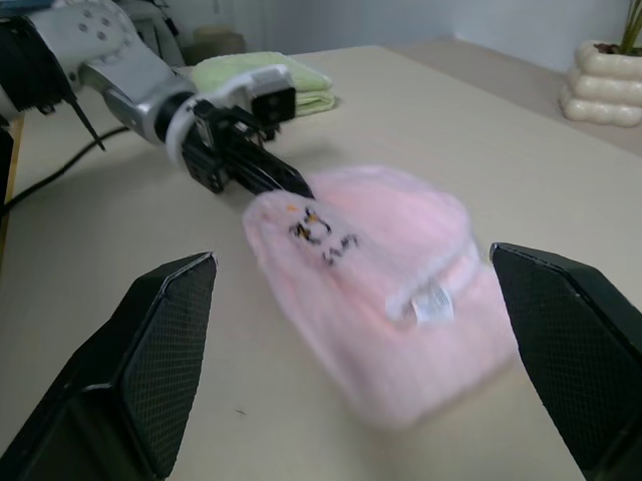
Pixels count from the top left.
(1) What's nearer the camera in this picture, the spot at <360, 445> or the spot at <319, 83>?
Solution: The spot at <360, 445>
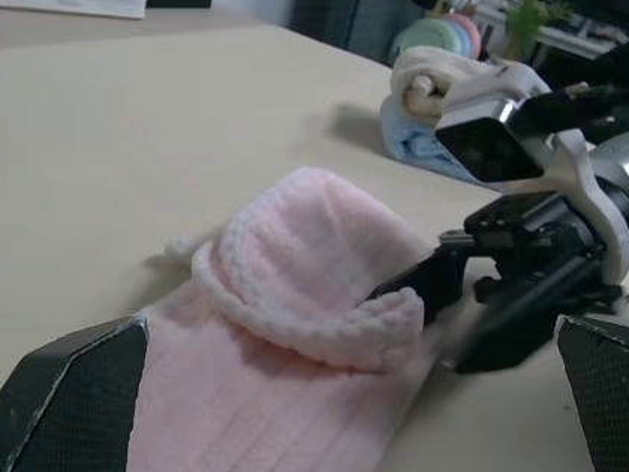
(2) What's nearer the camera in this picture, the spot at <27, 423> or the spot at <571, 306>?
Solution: The spot at <27, 423>
